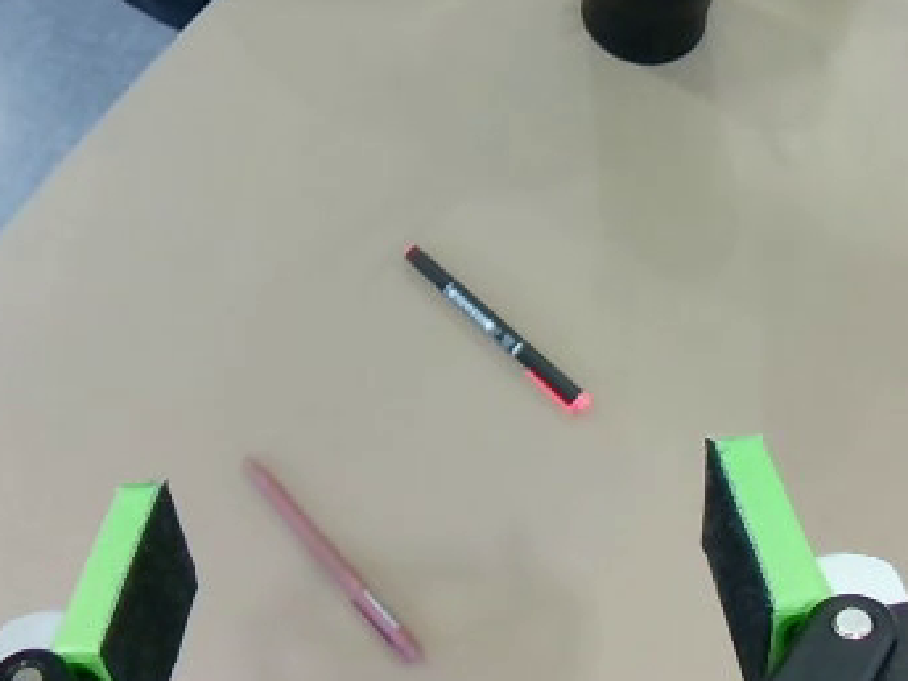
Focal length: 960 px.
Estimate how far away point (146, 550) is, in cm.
13.2
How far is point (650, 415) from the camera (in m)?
0.514
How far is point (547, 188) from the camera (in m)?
0.568
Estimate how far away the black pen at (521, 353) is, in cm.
54.7
